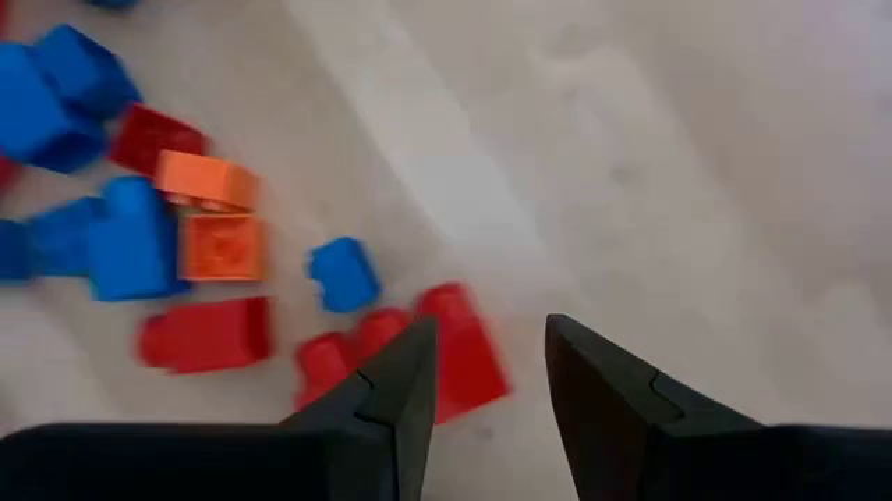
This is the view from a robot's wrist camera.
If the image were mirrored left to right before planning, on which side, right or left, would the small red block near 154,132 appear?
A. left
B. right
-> B
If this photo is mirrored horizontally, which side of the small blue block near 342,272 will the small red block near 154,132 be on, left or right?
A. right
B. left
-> A
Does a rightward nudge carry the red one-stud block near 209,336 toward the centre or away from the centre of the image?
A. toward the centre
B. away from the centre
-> A
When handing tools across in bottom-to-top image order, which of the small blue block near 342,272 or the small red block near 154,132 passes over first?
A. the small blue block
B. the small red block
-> A
